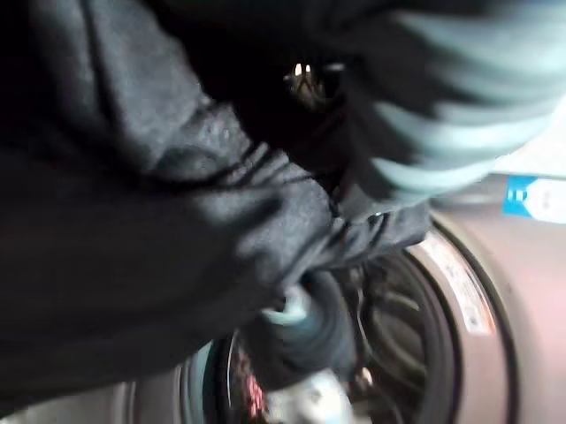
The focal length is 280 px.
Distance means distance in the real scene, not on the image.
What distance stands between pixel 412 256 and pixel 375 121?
0.298 meters

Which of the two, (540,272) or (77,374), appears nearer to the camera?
(77,374)

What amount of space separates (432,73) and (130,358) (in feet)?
0.489

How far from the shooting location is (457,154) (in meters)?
0.071

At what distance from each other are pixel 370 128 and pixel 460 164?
0.086 feet

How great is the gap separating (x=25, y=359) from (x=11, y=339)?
0.044 feet

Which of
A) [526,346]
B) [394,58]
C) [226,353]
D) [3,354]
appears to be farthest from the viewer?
[226,353]

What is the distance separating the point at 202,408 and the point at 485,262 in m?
0.407

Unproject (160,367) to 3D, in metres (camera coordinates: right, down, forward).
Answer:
(-0.062, 0.068, 0.135)

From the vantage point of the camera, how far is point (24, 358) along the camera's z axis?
106mm

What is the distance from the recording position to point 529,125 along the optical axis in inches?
2.54

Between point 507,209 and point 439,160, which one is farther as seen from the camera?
point 507,209

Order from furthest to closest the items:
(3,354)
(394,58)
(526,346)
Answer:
(526,346) > (3,354) > (394,58)

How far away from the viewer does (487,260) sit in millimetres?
285

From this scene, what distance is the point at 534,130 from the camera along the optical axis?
68 mm

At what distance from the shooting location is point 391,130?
0.073 metres

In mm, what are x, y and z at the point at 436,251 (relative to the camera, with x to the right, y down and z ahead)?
(172, 27, 320)

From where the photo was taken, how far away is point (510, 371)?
0.238 metres

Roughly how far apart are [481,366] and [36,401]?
0.324m

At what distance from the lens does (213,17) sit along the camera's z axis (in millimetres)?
85

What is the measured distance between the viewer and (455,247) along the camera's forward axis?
309 mm

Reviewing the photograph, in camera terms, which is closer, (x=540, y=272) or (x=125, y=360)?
(x=125, y=360)

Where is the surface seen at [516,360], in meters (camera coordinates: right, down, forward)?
(0.198, 0.116, 0.238)
